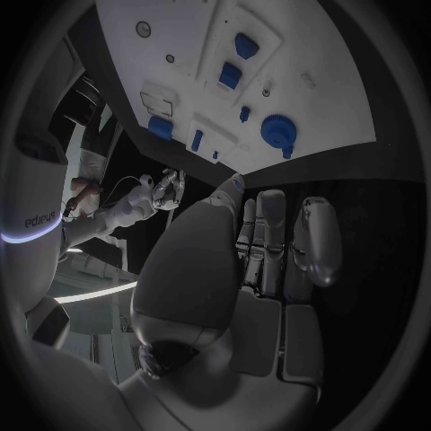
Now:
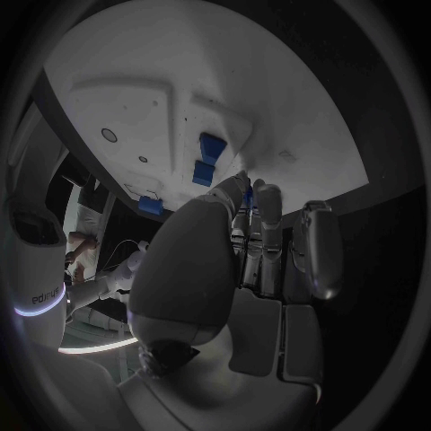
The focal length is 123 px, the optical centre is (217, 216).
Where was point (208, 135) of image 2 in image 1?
[244, 36]
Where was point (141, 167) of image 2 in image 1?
[164, 72]
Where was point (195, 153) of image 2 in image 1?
[226, 52]
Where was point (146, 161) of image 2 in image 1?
[173, 60]
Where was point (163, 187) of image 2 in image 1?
[179, 103]
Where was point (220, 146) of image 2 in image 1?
[252, 49]
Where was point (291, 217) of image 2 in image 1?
[299, 166]
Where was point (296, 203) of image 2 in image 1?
[308, 143]
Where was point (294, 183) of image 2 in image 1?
[311, 115]
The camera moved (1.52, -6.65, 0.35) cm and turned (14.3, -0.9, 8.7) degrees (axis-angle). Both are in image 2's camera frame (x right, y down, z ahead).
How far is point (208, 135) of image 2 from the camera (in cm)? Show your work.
Match in image 1: (244, 36)
Lens distortion: too large to triangulate
Depth ≈ 9.8 cm
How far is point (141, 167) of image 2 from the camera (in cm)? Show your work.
Match in image 1: (164, 72)
Lens distortion: too large to triangulate
Depth ≈ 16.4 cm
